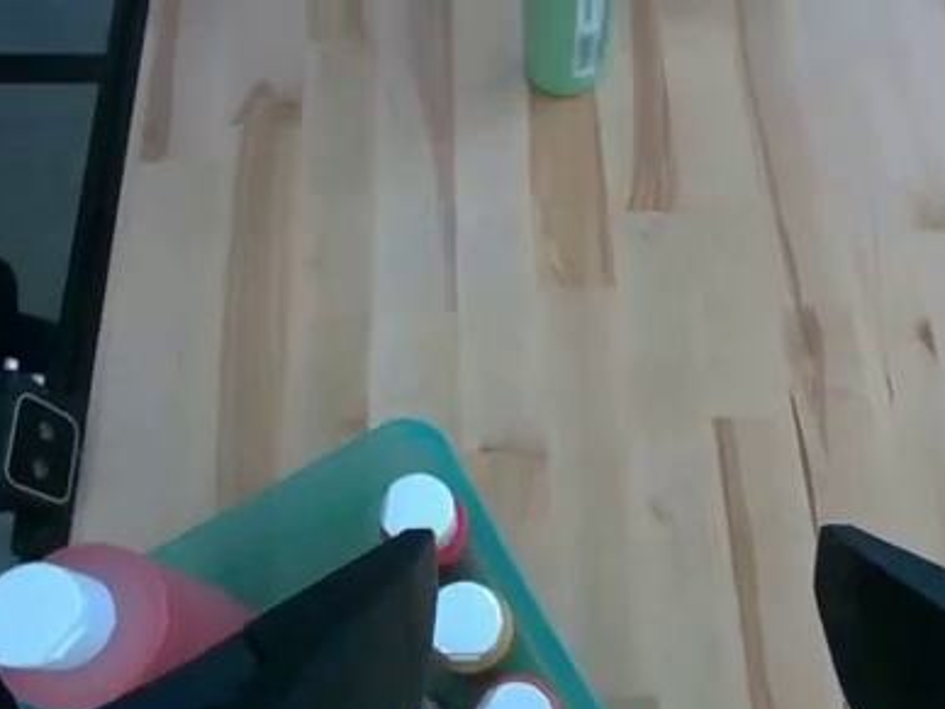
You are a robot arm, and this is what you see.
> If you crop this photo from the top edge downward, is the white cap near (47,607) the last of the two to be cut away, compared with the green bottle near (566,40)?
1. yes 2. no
1
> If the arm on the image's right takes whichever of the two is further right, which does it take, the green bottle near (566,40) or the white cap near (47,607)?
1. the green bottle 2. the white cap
1
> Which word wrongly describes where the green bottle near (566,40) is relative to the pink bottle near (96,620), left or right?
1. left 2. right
1
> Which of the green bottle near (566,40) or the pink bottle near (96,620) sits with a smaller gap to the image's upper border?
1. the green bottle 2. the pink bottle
1
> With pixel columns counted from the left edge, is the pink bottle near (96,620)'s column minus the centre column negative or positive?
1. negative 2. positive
1
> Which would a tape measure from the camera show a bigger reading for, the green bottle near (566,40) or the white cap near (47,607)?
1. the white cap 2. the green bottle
2
